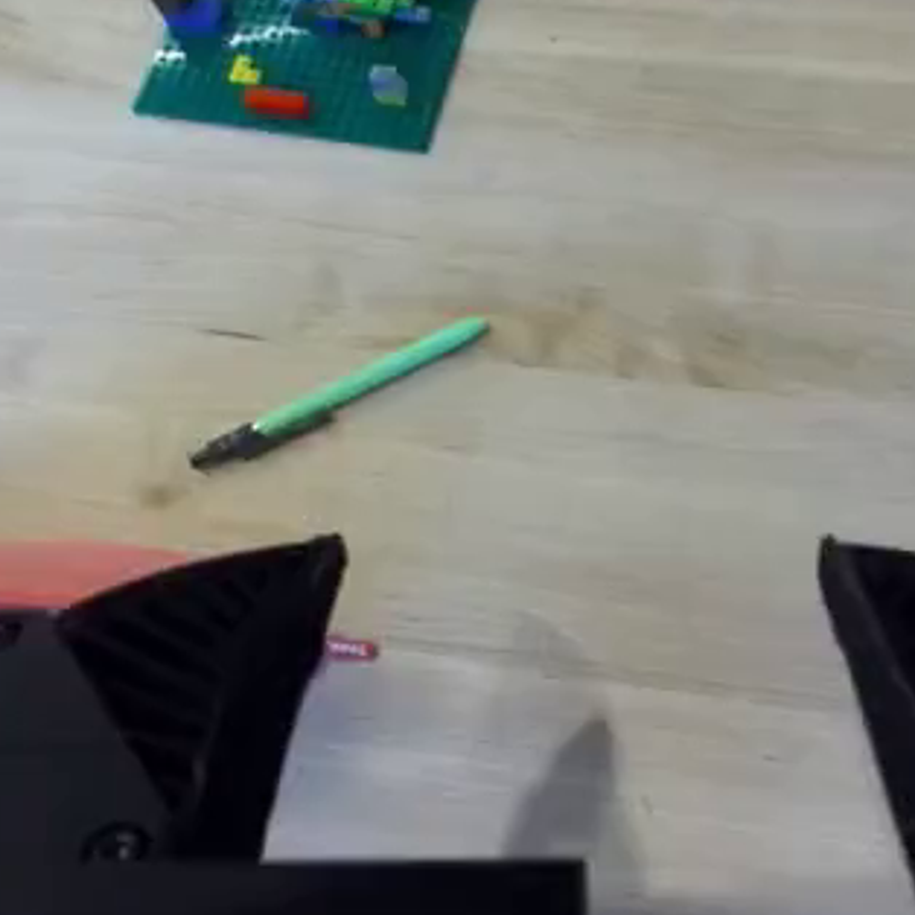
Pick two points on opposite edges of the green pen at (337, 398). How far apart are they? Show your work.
True size ≈ 14.7 cm
Opposite edges: (195, 468), (488, 324)
Apparent size = √((488 - 195)² + (468 - 324)²) = 326 px
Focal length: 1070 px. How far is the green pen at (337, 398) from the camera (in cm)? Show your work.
Depth = focal length · true size / apparent size = 1070 · 14.7 / 326 = 48.2 cm
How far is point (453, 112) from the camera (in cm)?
54.9
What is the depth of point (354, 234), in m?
0.525
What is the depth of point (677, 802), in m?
0.417
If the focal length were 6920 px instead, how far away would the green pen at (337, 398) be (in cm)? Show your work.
Depth = focal length · true size / apparent size = 6920 · 14.7 / 326 = 312.0 cm
